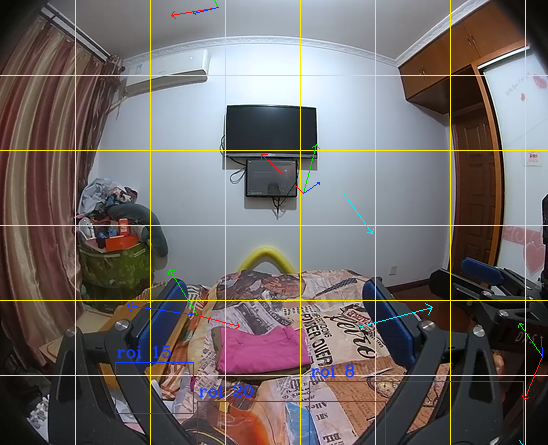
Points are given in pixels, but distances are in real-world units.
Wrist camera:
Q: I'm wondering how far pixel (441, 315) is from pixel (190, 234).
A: Around 239 cm, point to point.
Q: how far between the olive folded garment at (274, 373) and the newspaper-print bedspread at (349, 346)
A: Straight line: 23 cm.
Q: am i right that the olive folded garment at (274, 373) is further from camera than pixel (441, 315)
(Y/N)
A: N
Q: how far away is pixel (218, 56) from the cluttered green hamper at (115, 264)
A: It comes to 199 cm.
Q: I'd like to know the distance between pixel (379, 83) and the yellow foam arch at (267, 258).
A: They're about 207 cm apart.
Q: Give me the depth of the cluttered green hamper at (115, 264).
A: 118 cm, roughly.
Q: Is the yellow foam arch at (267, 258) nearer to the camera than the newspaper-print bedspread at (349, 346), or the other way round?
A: The newspaper-print bedspread, it seems.
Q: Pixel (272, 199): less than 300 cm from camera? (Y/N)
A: Y
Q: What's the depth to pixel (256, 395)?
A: I'd estimate 39 cm.
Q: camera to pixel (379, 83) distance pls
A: It's roughly 163 cm from the lens.
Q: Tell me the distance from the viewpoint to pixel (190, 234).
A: I'd estimate 166 cm.
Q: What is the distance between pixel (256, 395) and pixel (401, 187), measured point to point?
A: It comes to 203 cm.
